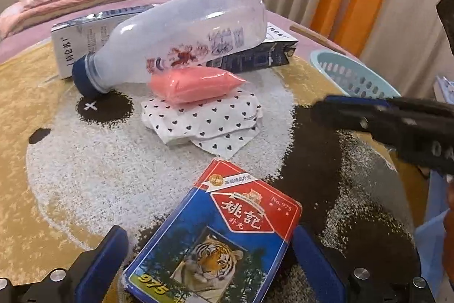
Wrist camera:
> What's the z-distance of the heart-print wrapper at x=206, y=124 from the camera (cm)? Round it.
17 cm
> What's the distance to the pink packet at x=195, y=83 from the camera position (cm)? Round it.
16 cm
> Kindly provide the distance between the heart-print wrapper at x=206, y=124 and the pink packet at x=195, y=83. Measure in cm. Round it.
3 cm
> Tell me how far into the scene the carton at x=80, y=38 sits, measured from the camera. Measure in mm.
165 mm
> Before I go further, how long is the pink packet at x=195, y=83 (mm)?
66 mm
